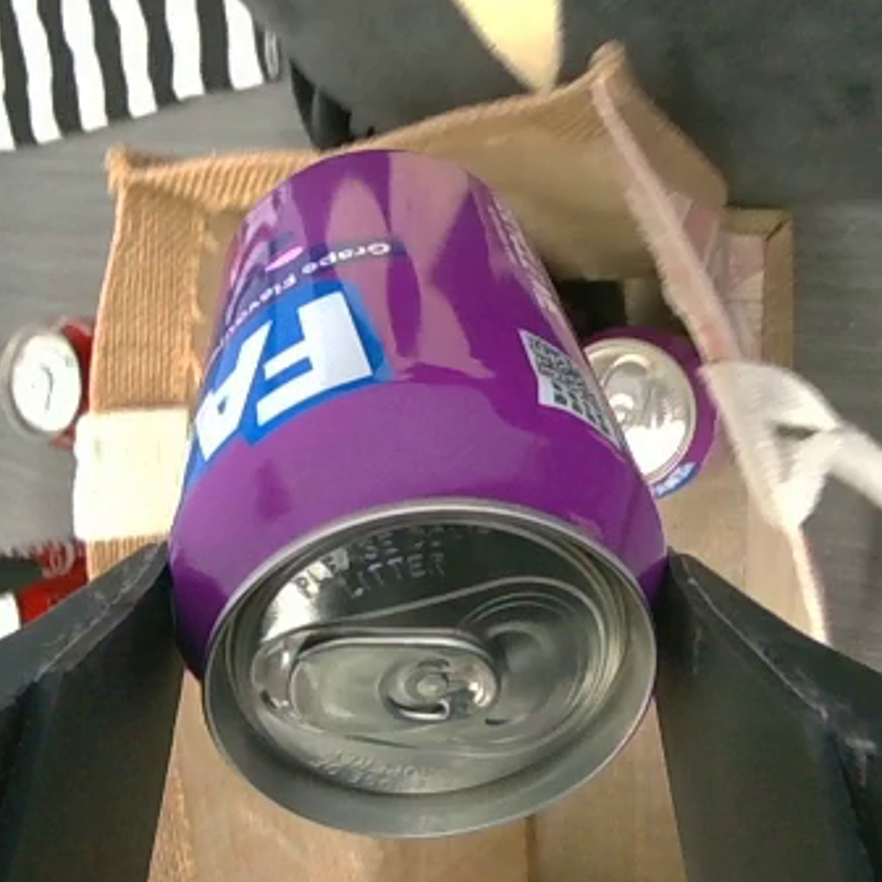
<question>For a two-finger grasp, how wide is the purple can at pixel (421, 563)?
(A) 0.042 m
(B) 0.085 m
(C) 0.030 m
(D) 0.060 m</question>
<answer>D</answer>
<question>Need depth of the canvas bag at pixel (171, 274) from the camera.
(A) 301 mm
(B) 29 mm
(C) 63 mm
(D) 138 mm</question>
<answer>A</answer>
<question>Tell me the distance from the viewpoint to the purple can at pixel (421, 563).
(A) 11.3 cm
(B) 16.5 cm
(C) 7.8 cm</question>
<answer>A</answer>
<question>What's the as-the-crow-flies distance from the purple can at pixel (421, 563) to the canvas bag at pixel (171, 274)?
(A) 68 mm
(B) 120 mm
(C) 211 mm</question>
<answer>C</answer>
